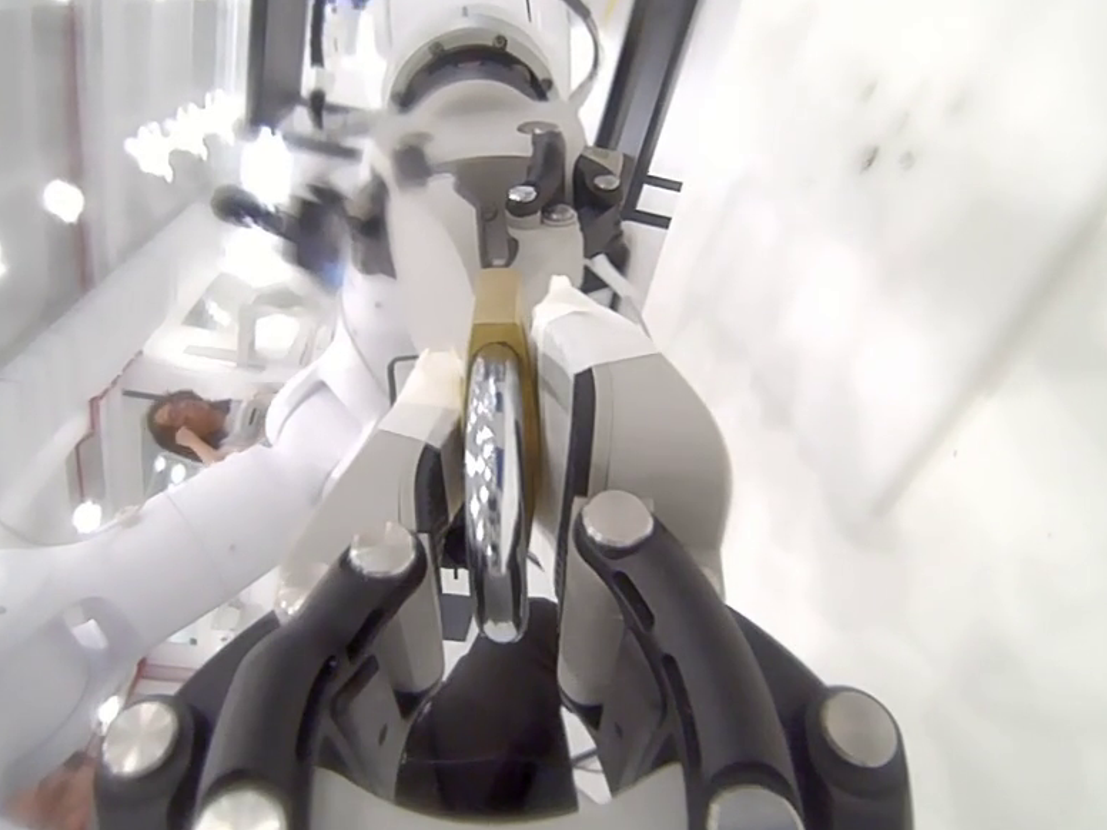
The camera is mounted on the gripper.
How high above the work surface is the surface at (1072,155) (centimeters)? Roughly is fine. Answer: 0 cm.
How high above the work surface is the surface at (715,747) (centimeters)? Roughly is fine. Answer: 15 cm.
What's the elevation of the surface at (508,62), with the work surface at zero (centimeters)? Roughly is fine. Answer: 16 cm.
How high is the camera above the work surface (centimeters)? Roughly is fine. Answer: 19 cm.
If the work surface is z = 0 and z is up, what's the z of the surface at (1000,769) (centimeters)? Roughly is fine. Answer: 0 cm.
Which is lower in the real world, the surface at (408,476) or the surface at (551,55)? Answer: The surface at (551,55).
